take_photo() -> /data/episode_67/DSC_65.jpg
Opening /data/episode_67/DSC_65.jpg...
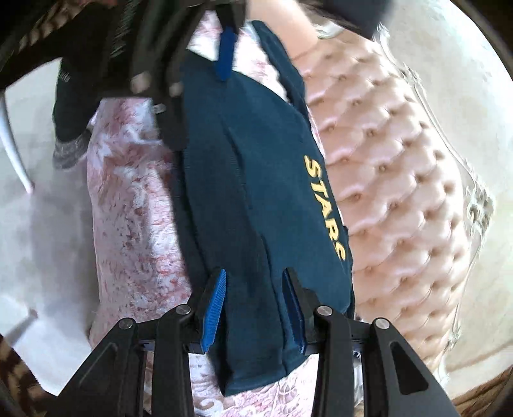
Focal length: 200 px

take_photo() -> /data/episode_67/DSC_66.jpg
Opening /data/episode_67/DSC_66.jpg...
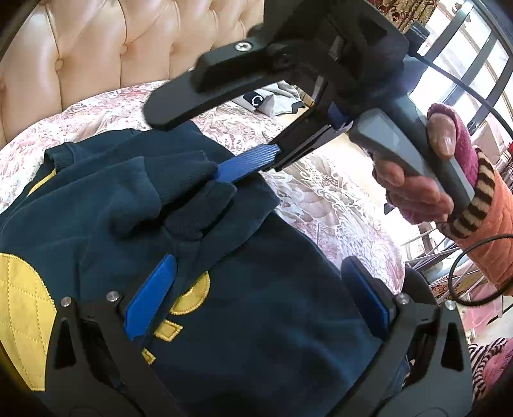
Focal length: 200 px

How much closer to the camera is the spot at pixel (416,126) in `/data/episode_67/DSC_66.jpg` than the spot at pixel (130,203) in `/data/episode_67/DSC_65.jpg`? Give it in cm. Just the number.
3.0
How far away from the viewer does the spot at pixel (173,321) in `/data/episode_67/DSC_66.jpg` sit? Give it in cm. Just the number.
9.2
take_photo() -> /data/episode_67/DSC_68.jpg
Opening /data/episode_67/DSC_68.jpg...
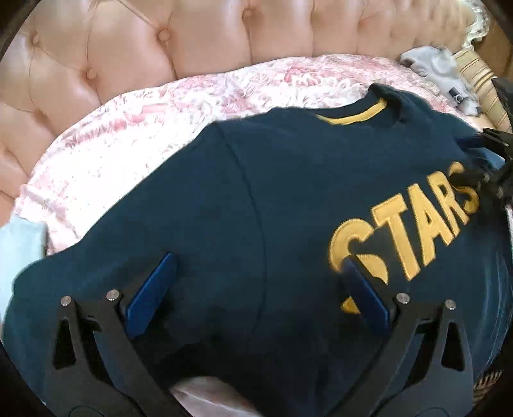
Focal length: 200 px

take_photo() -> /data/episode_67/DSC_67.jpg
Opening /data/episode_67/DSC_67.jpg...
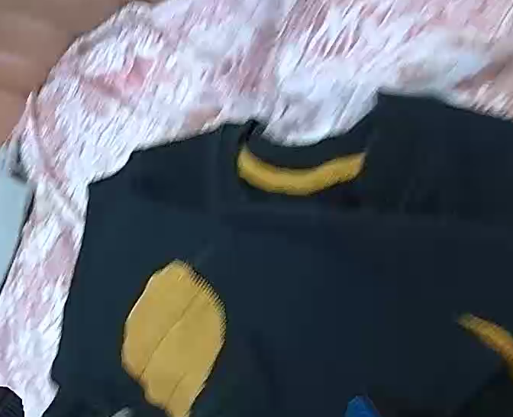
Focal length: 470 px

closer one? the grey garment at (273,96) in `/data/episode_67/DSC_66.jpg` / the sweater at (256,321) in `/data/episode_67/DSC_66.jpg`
sweater
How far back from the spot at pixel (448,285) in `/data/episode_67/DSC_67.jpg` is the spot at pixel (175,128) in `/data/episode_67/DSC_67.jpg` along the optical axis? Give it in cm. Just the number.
19.1
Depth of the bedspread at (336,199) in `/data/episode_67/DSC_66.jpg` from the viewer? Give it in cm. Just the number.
27.7
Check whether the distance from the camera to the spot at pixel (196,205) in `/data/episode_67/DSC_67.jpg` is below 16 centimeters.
No
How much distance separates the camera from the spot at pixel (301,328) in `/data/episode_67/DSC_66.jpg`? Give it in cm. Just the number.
11.9
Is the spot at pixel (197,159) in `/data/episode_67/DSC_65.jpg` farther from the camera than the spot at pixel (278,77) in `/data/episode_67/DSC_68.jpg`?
No
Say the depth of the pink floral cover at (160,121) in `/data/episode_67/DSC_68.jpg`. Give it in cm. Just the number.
17.8
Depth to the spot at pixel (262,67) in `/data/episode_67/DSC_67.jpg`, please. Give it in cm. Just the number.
28.9
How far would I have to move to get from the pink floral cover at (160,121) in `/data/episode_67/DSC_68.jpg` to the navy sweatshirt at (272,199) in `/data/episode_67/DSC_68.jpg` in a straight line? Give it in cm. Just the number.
15.1
